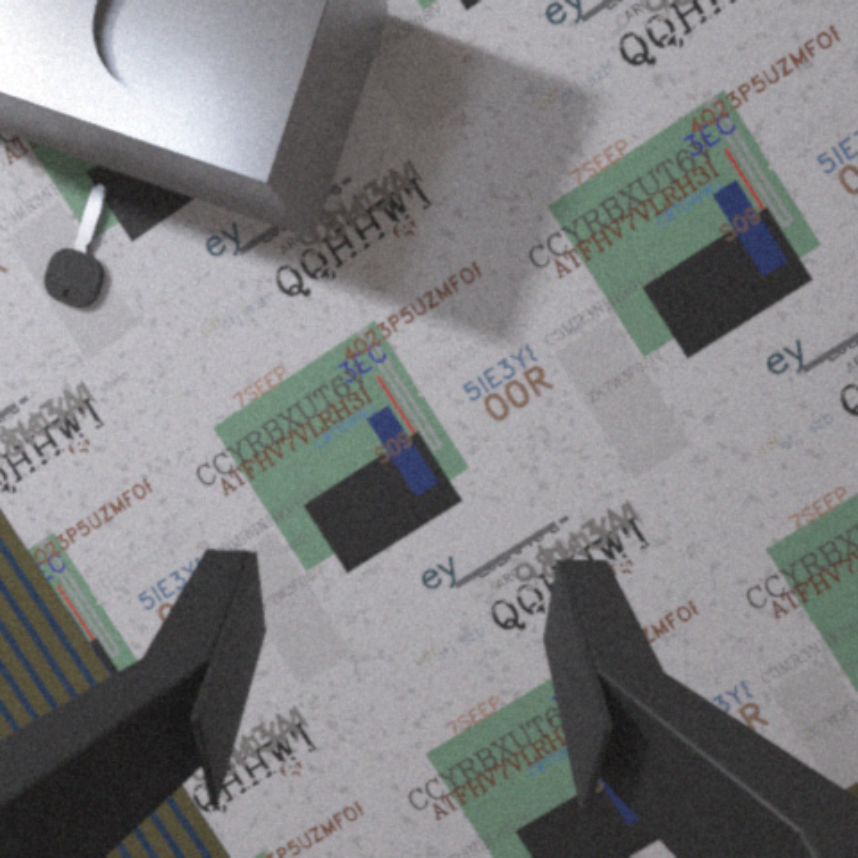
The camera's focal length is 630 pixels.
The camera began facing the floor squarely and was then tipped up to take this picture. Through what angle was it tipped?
3 degrees.

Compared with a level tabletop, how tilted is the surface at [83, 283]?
0 degrees.

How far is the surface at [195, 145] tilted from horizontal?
0 degrees.

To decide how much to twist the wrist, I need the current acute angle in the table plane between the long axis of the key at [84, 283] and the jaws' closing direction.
72 degrees.

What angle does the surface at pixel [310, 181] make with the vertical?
0 degrees.

